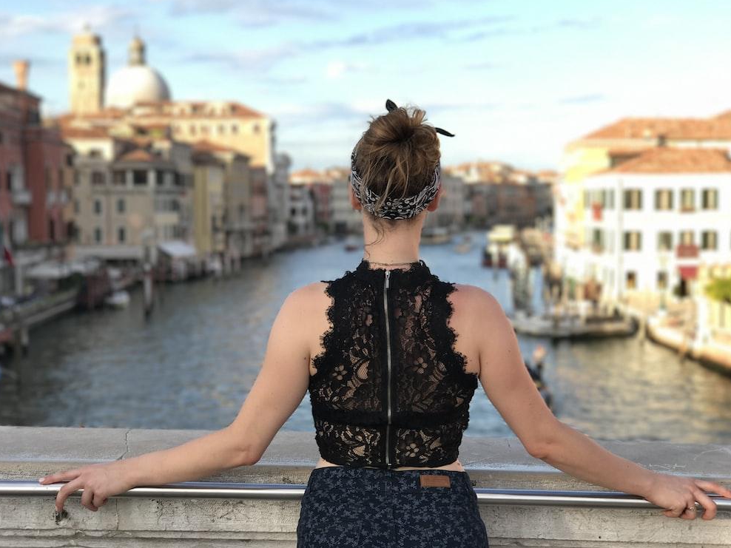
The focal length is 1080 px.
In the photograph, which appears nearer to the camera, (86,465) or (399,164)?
(399,164)

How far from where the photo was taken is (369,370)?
1.55m

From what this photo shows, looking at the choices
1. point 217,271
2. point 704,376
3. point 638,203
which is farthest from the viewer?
point 217,271

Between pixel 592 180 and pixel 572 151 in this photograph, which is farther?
pixel 572 151

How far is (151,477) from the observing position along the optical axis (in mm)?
1789

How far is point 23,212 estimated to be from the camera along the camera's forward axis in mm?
34913

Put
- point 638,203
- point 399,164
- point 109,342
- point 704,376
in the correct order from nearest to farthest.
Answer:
point 399,164, point 704,376, point 109,342, point 638,203

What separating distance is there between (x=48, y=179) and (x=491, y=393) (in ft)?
121

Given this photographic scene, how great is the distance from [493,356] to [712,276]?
920 inches

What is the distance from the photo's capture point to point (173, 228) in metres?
51.7

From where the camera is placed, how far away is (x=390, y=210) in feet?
5.19

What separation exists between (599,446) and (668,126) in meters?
43.2

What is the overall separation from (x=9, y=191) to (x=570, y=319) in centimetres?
1731

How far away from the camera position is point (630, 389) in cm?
2115

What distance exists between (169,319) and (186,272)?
17.7 m

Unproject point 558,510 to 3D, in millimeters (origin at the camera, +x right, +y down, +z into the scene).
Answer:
(337, 413, 1891)

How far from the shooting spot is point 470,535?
1.51 metres

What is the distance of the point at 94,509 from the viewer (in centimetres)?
185

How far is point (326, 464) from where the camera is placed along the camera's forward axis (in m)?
1.60

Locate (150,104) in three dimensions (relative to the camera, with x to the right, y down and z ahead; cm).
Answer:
(-1479, -1166, 7463)

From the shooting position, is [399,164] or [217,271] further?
[217,271]

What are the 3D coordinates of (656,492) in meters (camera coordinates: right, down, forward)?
(0.48, 0.36, 1.78)

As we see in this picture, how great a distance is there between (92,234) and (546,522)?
47.9 metres
